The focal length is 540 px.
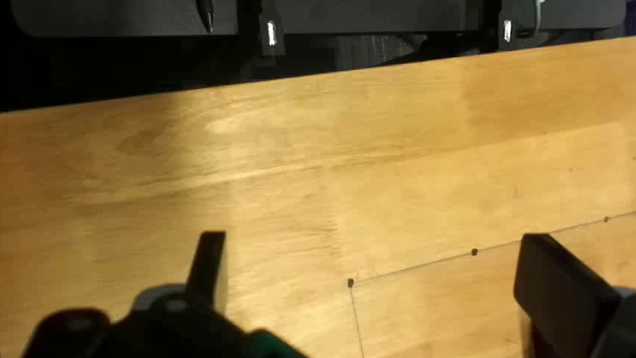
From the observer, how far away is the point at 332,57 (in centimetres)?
50.8

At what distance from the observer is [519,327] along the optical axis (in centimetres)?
42.6

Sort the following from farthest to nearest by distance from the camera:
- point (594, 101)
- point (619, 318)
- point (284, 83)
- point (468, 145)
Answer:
point (594, 101) > point (468, 145) > point (284, 83) > point (619, 318)

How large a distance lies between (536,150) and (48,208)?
1.126 feet

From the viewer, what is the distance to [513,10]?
1.674 feet

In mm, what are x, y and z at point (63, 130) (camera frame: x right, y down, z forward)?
(-148, -28, 305)

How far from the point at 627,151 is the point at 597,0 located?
0.687 feet

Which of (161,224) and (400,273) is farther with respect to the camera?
(400,273)

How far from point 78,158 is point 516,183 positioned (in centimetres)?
30.8

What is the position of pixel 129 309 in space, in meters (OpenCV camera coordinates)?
(-0.114, 0.079, 0.320)

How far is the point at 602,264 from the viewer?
1.486ft

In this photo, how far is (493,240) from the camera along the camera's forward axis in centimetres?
41.3

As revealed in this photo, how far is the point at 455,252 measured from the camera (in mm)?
402

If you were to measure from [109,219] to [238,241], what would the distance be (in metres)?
0.080

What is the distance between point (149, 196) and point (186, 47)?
18.7 cm

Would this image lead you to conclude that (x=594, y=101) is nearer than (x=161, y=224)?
No

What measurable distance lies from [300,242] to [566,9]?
0.397 metres

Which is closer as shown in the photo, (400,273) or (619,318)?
(619,318)

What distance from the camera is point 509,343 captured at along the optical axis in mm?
423

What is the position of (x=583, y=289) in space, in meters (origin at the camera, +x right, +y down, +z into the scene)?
(0.061, 0.026, 0.133)

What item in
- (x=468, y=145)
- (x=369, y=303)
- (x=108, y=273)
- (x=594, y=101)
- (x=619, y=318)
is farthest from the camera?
(x=594, y=101)

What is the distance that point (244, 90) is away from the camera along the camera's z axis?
34.3cm

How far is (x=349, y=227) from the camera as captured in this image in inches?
14.57
